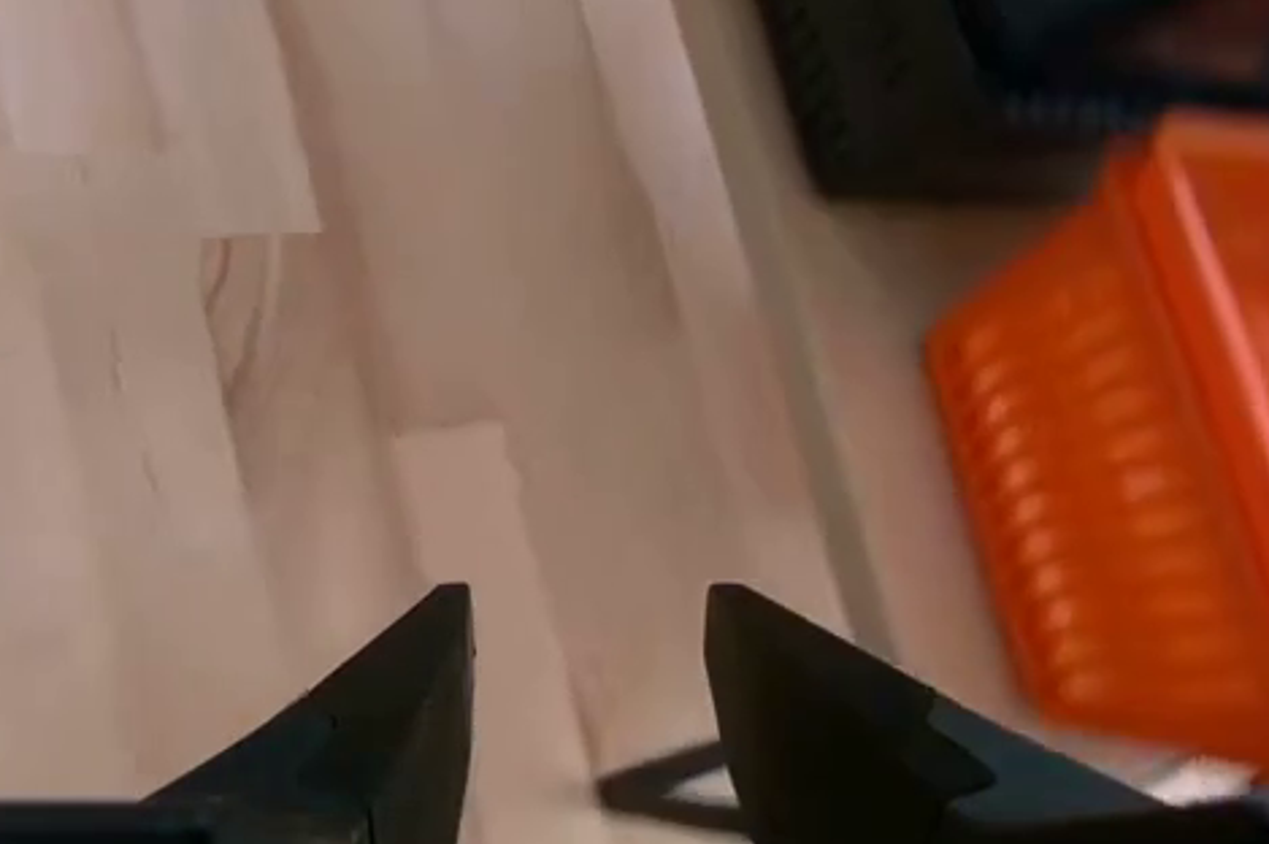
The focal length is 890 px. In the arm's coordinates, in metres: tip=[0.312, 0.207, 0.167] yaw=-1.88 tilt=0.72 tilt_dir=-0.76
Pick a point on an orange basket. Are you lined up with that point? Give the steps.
Orange basket: pixel (1159, 366)
Where the gripper would land if it went straight down: (338, 672)
Gap right in the image: about 0.102 m
Gap up in the image: about 0.045 m
Image right, in the arm's axes = (cos(yaw), sin(yaw)) = (cos(-1.88), sin(-1.88)) = (-0.304, -0.953)
Image up, in the arm's axes = (-sin(yaw), cos(yaw)) = (0.953, -0.304)
Move = gap right * image right + gap up * image up = 0.102 * (-0.304, -0.953) + 0.045 * (0.953, -0.304) = (0.012, -0.111) m
Goal = tip + move = (0.312, 0.207) + (0.012, -0.111) = (0.324, 0.096) m
Length of the move = sqrt(0.012^2 + (-0.111)^2) = 0.112 m
Lined up (within 0.02 m)? 0.112 >= 0.02, so no
